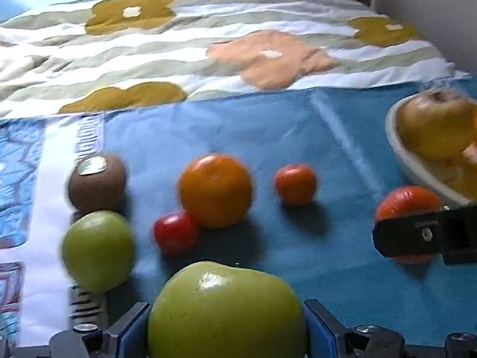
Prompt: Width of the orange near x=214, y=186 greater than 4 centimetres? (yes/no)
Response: yes

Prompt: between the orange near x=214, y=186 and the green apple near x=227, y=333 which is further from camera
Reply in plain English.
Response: Looks like the orange.

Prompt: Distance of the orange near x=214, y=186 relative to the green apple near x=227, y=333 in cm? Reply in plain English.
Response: 21 centimetres or so.

